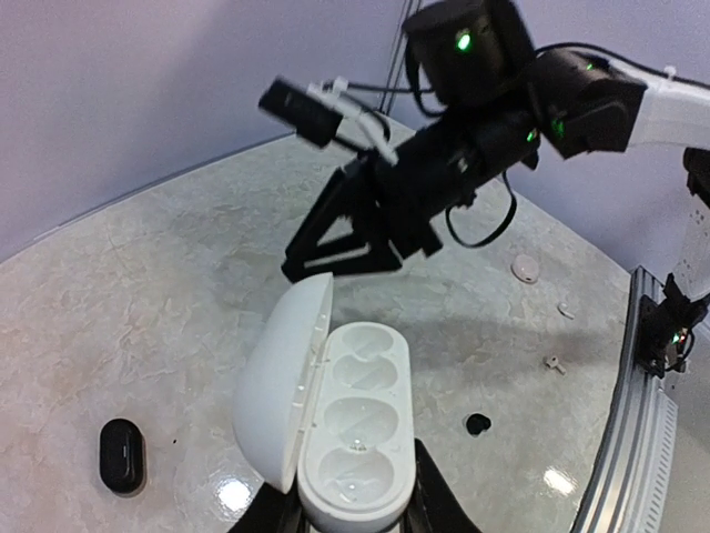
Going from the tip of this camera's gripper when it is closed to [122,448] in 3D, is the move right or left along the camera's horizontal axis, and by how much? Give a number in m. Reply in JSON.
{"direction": "left", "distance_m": 0.191}

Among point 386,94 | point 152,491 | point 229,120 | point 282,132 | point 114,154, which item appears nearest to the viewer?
point 152,491

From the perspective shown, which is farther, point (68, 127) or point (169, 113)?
point (169, 113)

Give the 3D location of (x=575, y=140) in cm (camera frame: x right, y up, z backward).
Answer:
(14.7, 8.0, -21.0)

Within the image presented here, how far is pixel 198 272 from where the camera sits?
1.387ft

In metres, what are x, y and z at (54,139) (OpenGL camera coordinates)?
(-0.376, 0.155, -0.359)

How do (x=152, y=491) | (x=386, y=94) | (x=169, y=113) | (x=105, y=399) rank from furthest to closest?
1. (x=386, y=94)
2. (x=169, y=113)
3. (x=105, y=399)
4. (x=152, y=491)

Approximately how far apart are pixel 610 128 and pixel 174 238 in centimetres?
47.6

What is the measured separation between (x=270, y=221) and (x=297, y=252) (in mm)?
277

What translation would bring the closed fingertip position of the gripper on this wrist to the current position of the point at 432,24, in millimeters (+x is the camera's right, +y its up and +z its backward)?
(45, 186, -89)

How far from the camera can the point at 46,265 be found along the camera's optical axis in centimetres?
36.9

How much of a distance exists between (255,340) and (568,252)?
57.8cm

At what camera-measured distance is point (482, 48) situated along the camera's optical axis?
0.185 meters

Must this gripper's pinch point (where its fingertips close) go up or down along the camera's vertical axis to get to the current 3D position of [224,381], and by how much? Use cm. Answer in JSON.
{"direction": "down", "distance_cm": 6.3}

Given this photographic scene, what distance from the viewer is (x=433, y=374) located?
15.60 inches

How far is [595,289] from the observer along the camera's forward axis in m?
0.577

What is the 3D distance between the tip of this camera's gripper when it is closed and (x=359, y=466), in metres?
0.026

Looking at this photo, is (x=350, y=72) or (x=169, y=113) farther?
(x=350, y=72)

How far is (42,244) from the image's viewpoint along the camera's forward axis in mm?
388

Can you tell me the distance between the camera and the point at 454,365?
41.1 cm

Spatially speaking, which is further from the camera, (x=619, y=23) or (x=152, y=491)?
(x=619, y=23)

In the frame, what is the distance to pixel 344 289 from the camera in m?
0.456

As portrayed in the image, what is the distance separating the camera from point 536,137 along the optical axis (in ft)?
0.757

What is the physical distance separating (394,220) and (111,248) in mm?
379

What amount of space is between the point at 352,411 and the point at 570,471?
1.338 ft

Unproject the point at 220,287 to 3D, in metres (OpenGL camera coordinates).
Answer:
(-0.152, -0.029, -0.417)

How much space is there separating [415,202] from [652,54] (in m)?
0.673
